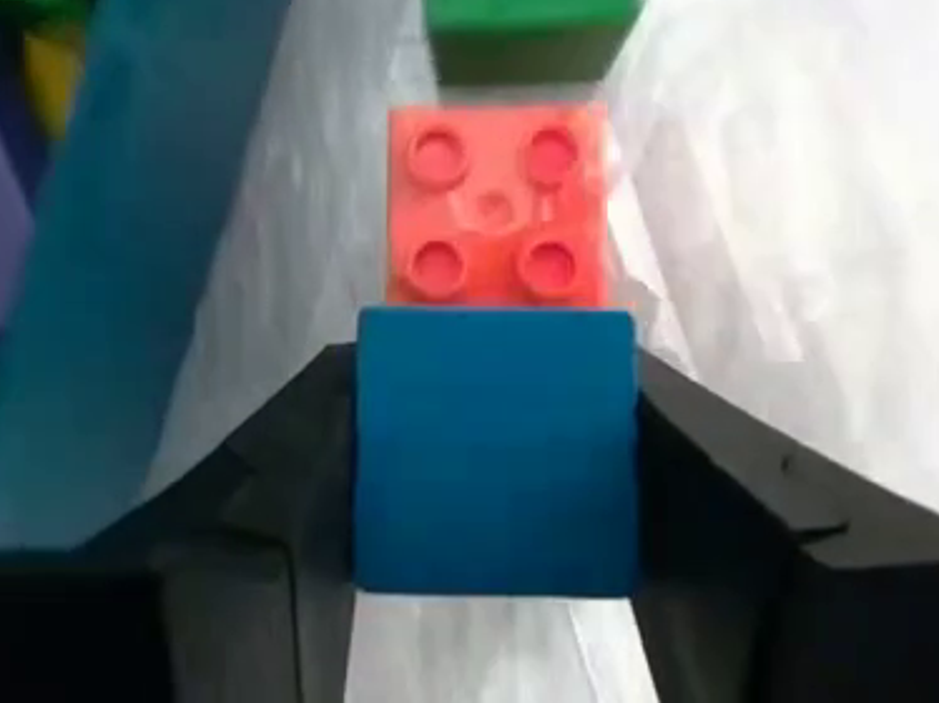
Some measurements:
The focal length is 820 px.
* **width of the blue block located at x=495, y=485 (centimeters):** 3
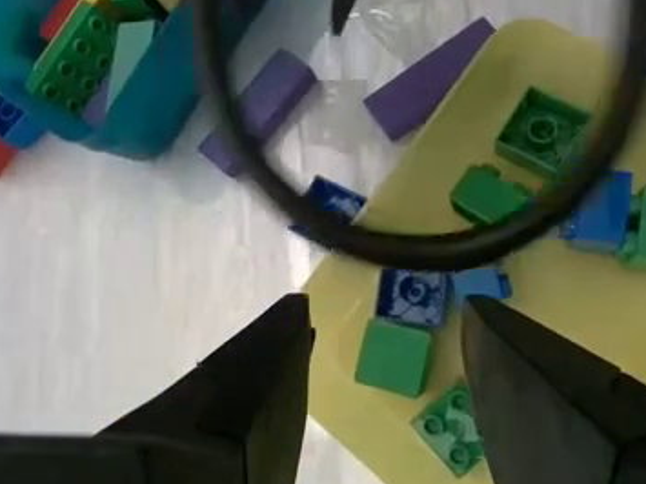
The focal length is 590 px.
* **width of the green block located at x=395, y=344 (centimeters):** 3
